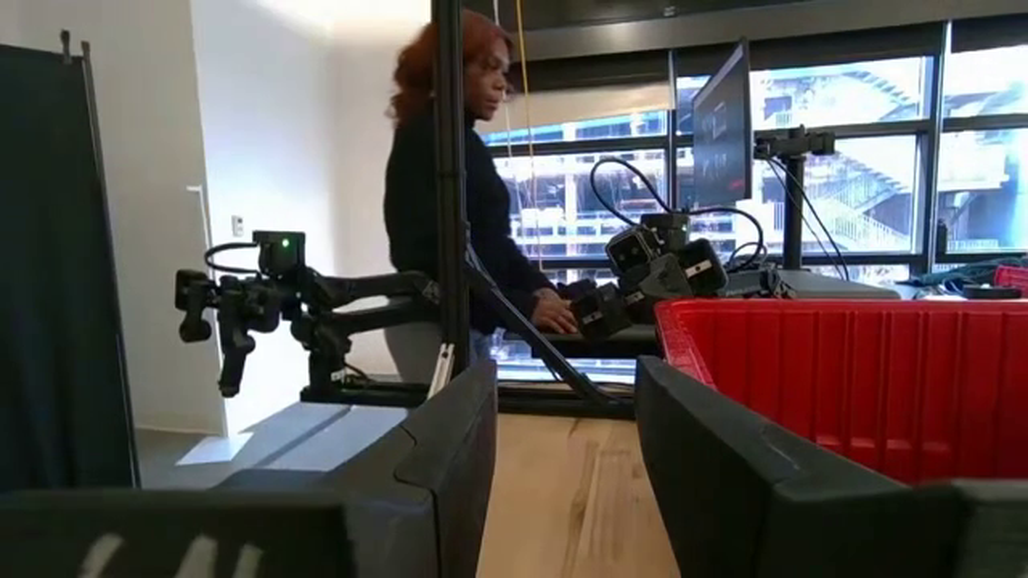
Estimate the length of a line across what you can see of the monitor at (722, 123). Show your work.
Real size ≈ 31.4 cm
Opposite edges: (722, 65), (722, 203)
Apparent size = 203 - 65 = 138 px
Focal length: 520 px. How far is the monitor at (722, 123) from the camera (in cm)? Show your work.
Depth = focal length × real size / apparent size = 520 × 31.4 / 138 = 118.3 cm
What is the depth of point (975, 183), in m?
3.06
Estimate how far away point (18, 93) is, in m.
1.64
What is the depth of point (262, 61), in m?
2.48
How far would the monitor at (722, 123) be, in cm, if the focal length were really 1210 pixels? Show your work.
Depth = focal length × real size / apparent size = 1210 × 31.4 / 138 = 275.3 cm
